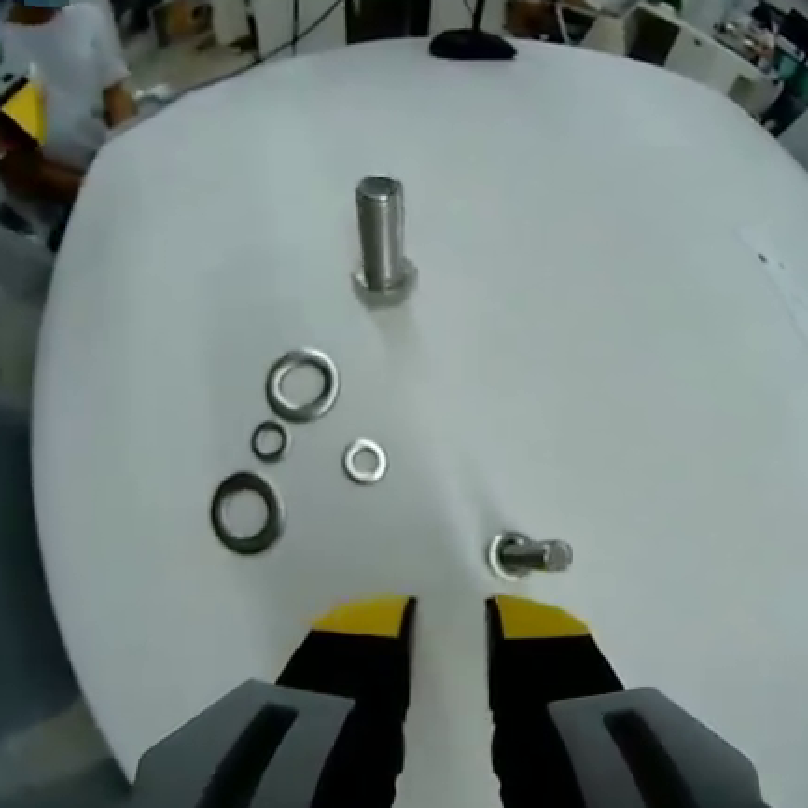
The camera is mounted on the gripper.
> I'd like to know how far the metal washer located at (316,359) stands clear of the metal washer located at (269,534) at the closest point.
About 3 cm
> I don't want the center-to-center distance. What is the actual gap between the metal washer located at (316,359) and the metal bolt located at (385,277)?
About 3 cm
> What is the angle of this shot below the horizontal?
About 69°
